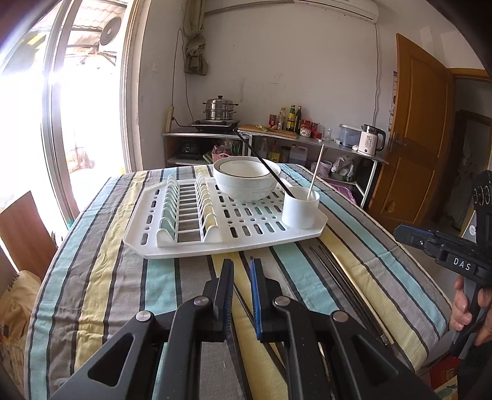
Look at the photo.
How wide is the white cup seen at column 299, row 211 from the gripper's point of view? (in cm)
6.4 centimeters
I need to know which of the white drying rack seen at column 185, row 217 and the kettle seen at column 368, row 142 is farther from the camera.
the kettle
distance camera the white cup seen at column 299, row 211
(in cm)
33.2 centimeters
